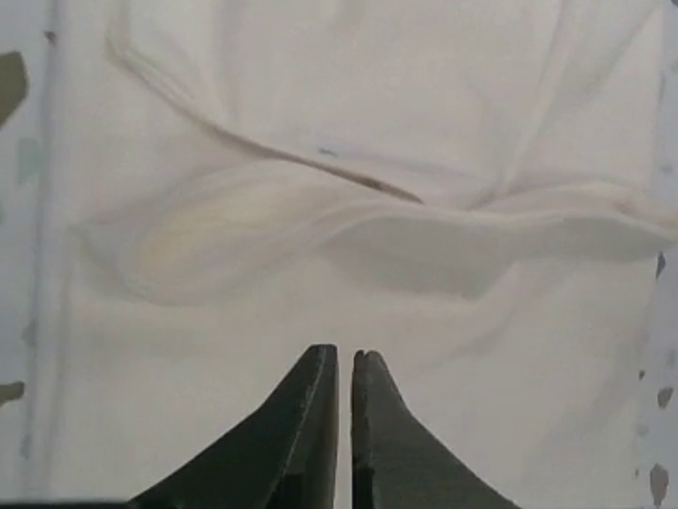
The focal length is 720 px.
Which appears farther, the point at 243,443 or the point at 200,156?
the point at 200,156

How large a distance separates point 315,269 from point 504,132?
0.099 meters

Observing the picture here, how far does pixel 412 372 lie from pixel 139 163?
5.03 inches

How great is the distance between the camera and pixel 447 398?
288mm

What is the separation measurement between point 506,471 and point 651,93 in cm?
18.2

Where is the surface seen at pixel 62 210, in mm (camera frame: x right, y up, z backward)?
(-88, 14, -234)

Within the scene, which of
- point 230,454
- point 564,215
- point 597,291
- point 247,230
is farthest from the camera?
point 597,291

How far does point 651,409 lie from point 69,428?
0.822 feet

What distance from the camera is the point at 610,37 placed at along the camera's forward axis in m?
0.313

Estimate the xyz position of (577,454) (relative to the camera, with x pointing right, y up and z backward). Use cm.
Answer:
(10.6, -8.9, -31.4)

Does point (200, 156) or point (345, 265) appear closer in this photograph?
point (200, 156)

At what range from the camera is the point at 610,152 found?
31.5 centimetres

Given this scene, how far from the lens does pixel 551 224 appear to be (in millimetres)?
292

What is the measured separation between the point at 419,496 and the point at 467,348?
220 millimetres

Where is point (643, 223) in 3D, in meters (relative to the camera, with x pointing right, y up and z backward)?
(0.137, 0.014, -0.317)

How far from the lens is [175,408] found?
249 millimetres

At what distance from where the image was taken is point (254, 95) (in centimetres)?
25.6

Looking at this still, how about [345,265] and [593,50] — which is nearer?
[345,265]

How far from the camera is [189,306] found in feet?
0.820

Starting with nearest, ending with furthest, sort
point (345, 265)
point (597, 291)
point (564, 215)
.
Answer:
point (345, 265) → point (564, 215) → point (597, 291)

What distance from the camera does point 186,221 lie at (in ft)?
0.796

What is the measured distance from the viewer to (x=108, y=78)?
238 millimetres

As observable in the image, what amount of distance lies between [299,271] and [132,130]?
7.5 centimetres
